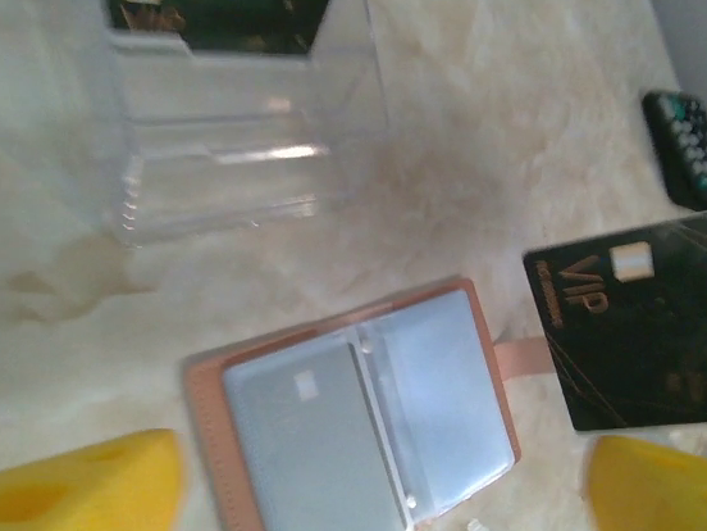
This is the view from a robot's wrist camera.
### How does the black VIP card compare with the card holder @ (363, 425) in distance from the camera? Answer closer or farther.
closer

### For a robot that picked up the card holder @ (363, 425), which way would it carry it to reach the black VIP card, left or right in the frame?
right

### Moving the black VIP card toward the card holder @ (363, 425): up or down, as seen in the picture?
down

